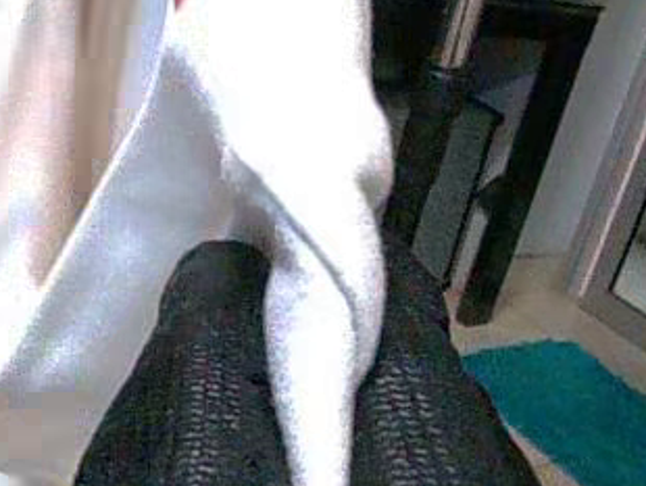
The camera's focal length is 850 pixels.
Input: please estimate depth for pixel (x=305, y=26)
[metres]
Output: roughly 0.076 m
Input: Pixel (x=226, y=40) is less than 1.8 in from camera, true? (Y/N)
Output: N
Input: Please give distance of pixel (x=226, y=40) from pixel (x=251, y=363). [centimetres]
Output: roughly 3.1 cm
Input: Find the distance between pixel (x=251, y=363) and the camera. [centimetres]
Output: roughly 6.6 cm
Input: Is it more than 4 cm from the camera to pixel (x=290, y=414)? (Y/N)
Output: Y
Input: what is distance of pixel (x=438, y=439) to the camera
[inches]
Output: roughly 2.5 in
